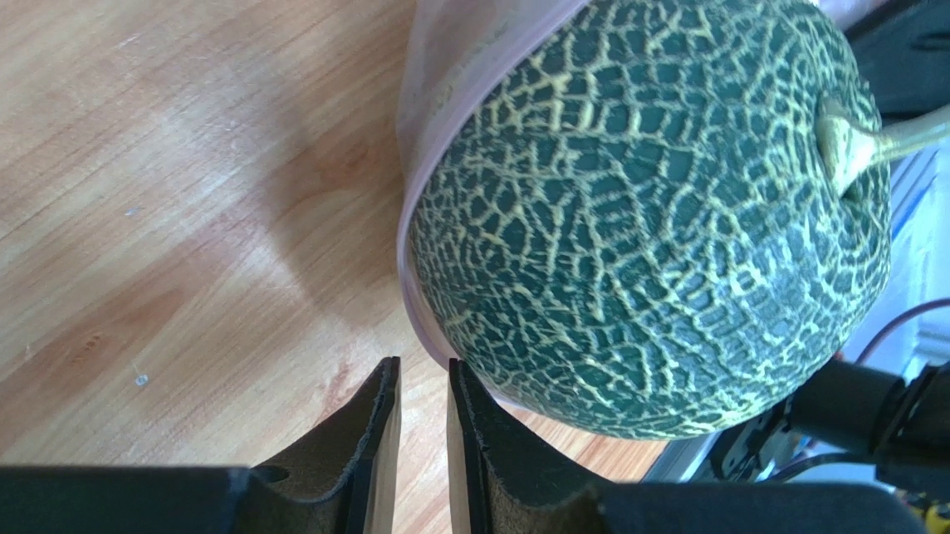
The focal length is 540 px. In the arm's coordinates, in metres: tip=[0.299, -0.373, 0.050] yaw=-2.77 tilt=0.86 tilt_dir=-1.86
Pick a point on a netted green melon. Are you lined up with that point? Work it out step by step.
Netted green melon: at (649, 260)
Spot straight below the gripper: (356, 337)
Gap right in the image: about 0.008 m
Gap up in the image: about 0.039 m
Image right, in the arm's axes = (cos(yaw), sin(yaw)) = (cos(-2.77), sin(-2.77)) = (-0.932, -0.363)
Image up, in the arm's axes = (-sin(yaw), cos(yaw)) = (0.363, -0.932)
Move = gap right * image right + gap up * image up = 0.008 * (-0.932, -0.363) + 0.039 * (0.363, -0.932) = (0.007, -0.039) m
New position = tip + move = (0.299, -0.373) + (0.007, -0.039) = (0.306, -0.412) m
Distance to move = sqrt(0.007^2 + (-0.039)^2) = 0.040 m
Lined up (within 0.02 m)? 0.040 >= 0.02, so no
